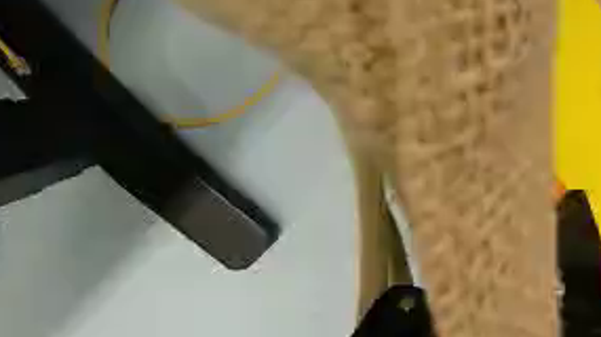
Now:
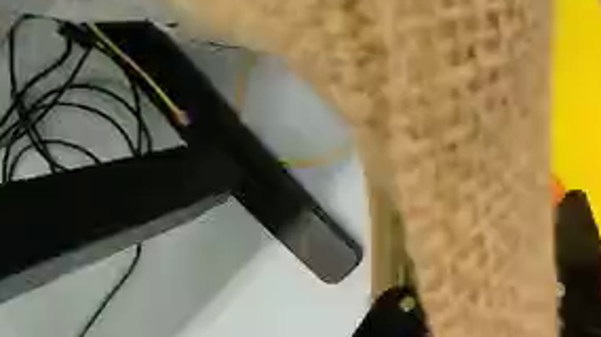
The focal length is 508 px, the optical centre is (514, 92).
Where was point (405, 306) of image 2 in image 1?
on the gripper
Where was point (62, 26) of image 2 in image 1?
out of view
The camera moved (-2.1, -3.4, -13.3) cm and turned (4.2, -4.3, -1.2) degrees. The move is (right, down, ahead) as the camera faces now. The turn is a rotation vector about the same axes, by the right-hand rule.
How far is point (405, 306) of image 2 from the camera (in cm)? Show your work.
Same point in image 1: it moves with the camera, so can't triangulate
Depth ≈ 12.6 cm
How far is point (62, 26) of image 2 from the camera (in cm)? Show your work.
Same point in image 1: out of view, so can't triangulate
Depth ≈ 76.1 cm
